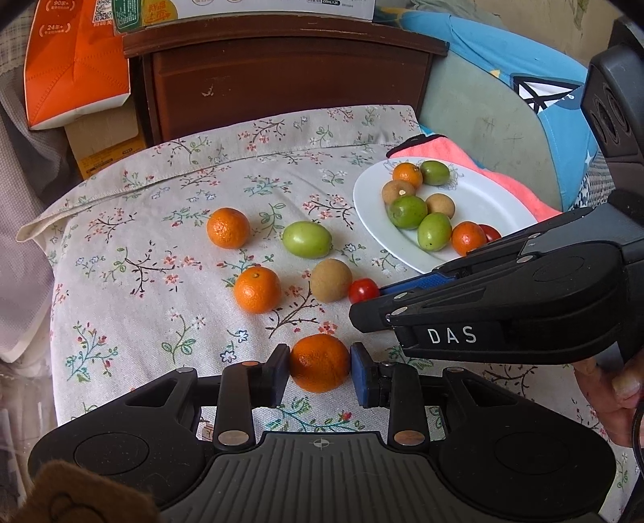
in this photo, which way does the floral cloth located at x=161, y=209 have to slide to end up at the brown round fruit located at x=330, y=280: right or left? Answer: right
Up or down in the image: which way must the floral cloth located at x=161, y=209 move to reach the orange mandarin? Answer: down
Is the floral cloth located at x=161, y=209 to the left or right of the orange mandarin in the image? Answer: left
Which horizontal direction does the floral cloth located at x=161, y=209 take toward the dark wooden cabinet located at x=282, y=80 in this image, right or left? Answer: right
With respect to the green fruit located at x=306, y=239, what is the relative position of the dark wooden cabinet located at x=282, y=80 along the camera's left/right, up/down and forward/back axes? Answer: 4.1 centimeters to the left, then 22.8 centimeters up, then 11.3 centimeters forward
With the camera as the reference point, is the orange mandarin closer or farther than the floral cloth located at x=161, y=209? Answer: closer
